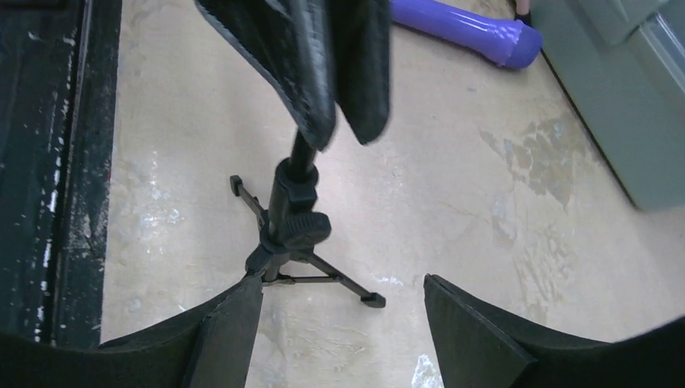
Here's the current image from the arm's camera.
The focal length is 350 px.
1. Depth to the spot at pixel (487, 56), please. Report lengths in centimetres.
40.3 centimetres.
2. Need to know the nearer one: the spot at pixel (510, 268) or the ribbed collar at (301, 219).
The ribbed collar at (301, 219).
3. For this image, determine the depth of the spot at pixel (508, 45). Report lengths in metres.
0.379 metres.
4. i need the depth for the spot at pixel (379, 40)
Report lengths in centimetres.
9.6 centimetres.
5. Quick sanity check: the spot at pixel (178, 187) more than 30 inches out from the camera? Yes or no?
No.
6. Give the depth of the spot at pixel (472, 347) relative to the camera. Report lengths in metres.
0.093 metres.
